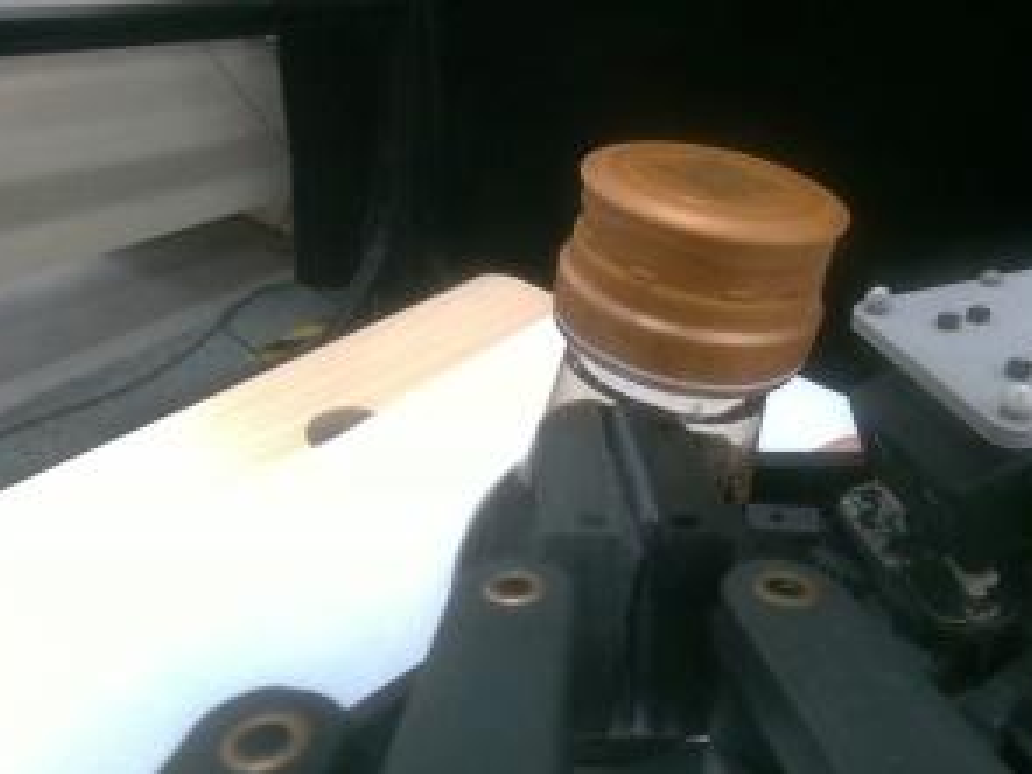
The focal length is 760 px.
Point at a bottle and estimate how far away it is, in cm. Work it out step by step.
Pixel: (694, 253)
Edges: (557, 277), (806, 348)
Size in the image = √((806 - 557)² + (348 - 277)²) = 259 px
Actual size ≈ 3.8 cm
Depth = focal length × actual size / size in the image = 760 × 3.8 / 259 = 11.2 cm
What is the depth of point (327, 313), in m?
1.807
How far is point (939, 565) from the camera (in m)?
0.168
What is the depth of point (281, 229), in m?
2.112
